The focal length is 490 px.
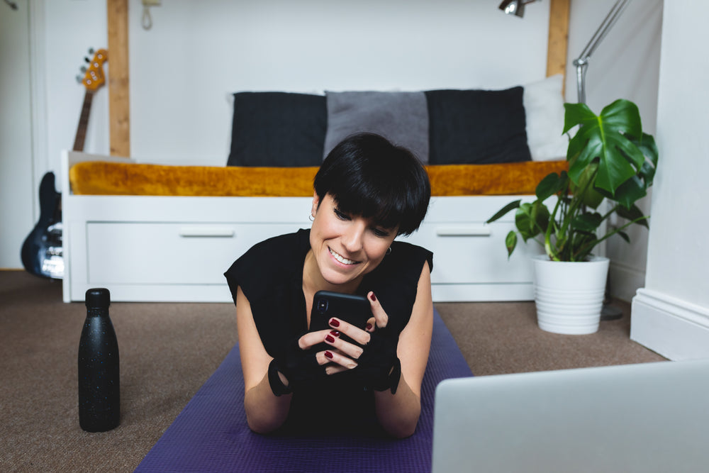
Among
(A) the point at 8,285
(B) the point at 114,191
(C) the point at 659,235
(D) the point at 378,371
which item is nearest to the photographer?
(D) the point at 378,371

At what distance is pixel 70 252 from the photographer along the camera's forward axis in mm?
2061

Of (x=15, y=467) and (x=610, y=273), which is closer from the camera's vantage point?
(x=15, y=467)

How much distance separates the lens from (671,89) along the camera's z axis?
4.79 ft

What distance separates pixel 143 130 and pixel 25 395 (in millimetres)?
1980

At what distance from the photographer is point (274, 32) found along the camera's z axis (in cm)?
276

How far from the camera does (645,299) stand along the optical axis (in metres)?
1.55

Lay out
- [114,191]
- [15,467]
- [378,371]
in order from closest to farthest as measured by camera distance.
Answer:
[378,371] → [15,467] → [114,191]

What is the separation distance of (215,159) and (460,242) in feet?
5.11

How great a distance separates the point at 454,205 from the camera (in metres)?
2.06

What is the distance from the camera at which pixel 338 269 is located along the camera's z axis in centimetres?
74

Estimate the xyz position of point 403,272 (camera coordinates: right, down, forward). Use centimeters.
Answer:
(9, 7, 94)

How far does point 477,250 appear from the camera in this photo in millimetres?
2082

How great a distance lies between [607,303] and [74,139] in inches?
116

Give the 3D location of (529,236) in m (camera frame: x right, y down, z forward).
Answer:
(0.64, 0.00, 1.79)

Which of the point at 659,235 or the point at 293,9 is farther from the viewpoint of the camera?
the point at 293,9

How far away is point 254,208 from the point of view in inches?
81.1

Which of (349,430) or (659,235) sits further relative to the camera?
(659,235)

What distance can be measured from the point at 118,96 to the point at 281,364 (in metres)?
2.58

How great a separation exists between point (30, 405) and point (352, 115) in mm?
1808

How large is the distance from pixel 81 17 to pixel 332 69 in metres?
1.46

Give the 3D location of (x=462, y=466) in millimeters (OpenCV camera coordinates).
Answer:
(83, 176, 372)

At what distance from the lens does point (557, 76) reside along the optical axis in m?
2.55
